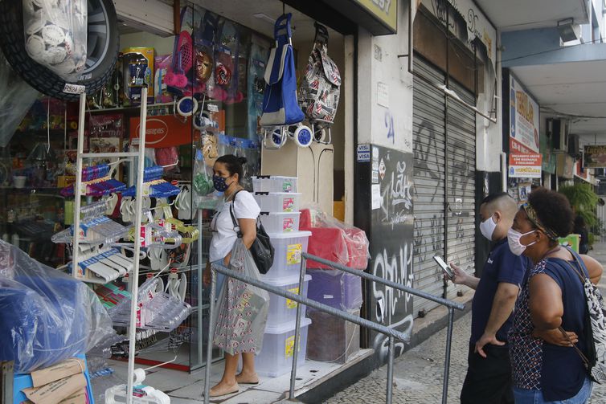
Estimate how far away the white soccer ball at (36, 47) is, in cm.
251.6
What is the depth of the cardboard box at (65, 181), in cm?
523.2
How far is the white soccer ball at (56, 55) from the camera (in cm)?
253.3
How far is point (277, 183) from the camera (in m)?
4.980
